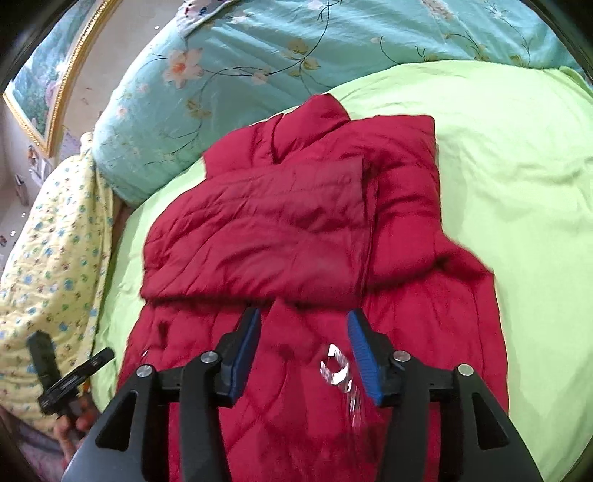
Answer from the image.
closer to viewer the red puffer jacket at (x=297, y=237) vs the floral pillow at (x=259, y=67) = The red puffer jacket
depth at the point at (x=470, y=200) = 0.166 m
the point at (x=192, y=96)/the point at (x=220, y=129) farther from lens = The point at (x=220, y=129)
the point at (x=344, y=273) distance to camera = 0.153 m
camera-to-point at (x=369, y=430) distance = 0.102 m
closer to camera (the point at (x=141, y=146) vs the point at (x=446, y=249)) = The point at (x=446, y=249)
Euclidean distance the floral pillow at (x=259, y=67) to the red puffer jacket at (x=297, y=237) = 0.397 m
